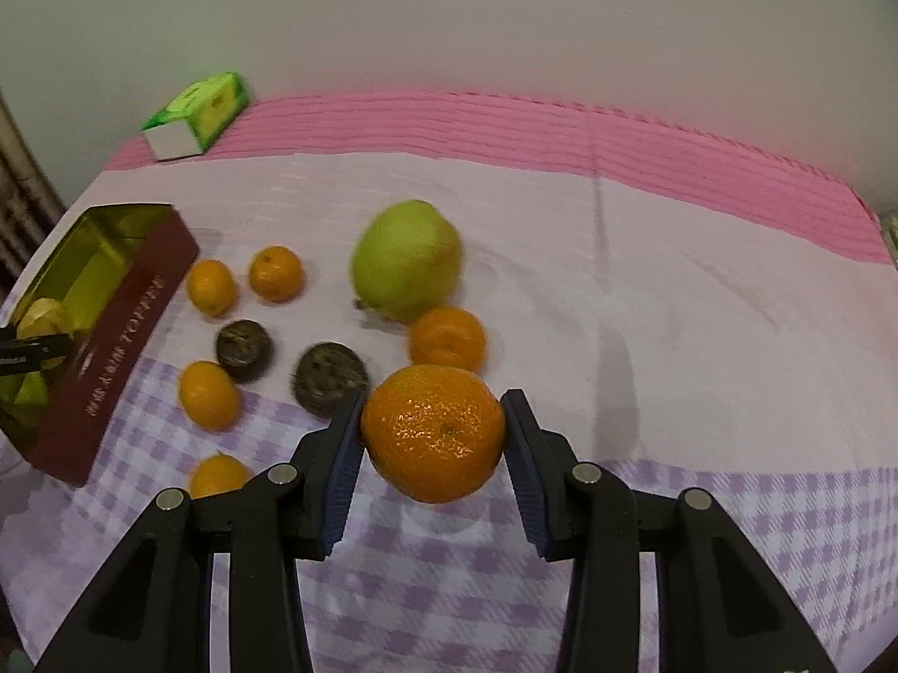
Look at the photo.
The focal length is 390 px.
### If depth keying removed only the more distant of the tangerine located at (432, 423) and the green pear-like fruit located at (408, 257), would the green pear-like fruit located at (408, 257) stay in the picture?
no

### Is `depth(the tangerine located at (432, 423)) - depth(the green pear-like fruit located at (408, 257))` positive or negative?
negative

